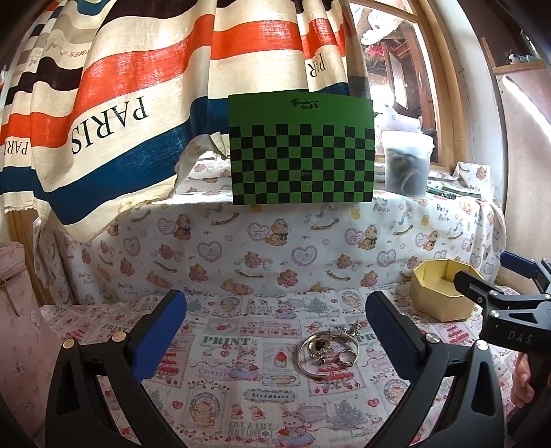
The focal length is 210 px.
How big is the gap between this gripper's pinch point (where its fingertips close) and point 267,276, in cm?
17.1

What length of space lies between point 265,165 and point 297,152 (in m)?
0.038

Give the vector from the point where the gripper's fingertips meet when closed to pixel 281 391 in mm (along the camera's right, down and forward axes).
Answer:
(7, 109, 18)

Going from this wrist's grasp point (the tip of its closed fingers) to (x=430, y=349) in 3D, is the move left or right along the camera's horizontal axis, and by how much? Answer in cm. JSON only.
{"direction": "right", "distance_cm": 5.6}

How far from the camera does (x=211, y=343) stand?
0.204 m

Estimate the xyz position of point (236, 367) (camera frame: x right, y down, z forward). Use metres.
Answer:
(-0.038, 0.135, 0.174)

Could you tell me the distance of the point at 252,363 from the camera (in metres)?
0.180

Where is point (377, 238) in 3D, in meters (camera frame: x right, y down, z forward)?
(0.151, 0.012, 0.284)

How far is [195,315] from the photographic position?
0.252 meters

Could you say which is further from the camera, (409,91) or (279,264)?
(409,91)

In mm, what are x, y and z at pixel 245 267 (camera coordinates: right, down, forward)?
(-41, 52, 292)

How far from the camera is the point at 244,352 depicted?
0.193m

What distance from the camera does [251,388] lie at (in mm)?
152

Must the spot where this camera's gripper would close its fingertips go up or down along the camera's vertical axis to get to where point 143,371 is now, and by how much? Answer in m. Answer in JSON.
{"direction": "down", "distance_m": 0.017}

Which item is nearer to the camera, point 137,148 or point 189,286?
point 137,148

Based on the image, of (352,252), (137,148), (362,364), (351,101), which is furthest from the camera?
(352,252)

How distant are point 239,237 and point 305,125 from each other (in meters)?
0.163

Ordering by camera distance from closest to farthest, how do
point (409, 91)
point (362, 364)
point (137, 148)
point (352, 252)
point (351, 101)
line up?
point (362, 364), point (351, 101), point (137, 148), point (352, 252), point (409, 91)

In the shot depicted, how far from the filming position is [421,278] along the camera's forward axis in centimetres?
29.4

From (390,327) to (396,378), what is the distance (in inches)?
5.48

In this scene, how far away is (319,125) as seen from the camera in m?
0.213

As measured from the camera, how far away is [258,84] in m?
0.288

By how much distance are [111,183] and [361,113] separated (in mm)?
333

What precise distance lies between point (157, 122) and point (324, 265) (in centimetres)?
31.3

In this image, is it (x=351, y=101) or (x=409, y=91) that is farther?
(x=409, y=91)

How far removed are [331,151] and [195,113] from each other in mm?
170

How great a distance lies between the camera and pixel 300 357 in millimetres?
189
